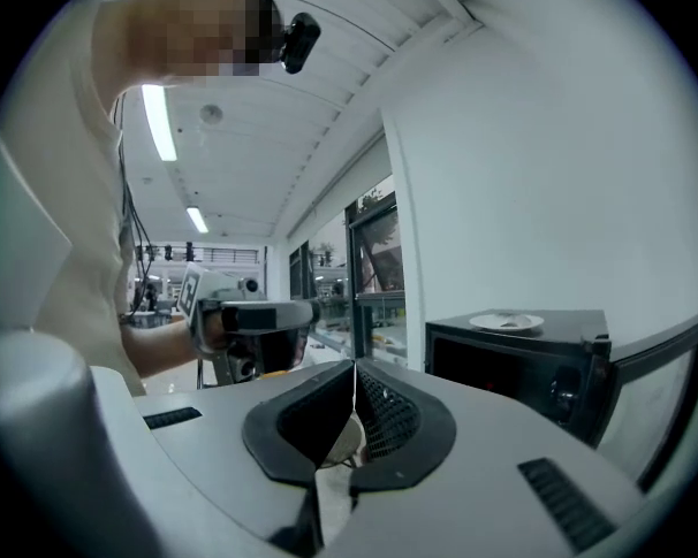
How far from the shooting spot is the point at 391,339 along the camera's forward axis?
1.509 m

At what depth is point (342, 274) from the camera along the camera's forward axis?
6.781 feet

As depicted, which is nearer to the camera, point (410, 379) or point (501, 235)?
point (410, 379)

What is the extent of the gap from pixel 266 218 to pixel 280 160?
1.765 meters

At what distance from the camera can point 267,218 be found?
350.6 centimetres

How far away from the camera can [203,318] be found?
15.0cm

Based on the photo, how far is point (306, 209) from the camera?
8.961 feet

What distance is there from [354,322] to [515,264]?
1491 mm

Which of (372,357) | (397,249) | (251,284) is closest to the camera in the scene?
(251,284)

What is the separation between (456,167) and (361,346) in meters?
1.703

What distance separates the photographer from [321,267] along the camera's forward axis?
254.9 cm

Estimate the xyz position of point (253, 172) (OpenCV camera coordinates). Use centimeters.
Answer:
(-134.9, -150.3, 207.0)

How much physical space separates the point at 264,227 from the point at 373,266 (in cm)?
331.8

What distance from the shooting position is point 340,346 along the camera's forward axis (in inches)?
82.36

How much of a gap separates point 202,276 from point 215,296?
0.089 feet

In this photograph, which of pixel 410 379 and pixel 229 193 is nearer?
pixel 410 379

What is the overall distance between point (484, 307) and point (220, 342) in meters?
0.773

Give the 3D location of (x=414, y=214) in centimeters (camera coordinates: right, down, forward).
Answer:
(34.3, -34.2, 85.7)

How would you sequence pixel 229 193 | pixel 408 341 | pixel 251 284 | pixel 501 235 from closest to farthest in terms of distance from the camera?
pixel 251 284 < pixel 501 235 < pixel 408 341 < pixel 229 193

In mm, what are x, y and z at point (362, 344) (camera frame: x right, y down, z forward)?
(137, 691, 1767)

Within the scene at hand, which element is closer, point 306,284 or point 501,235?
point 501,235

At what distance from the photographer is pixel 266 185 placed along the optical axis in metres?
2.445

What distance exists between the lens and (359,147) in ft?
4.998
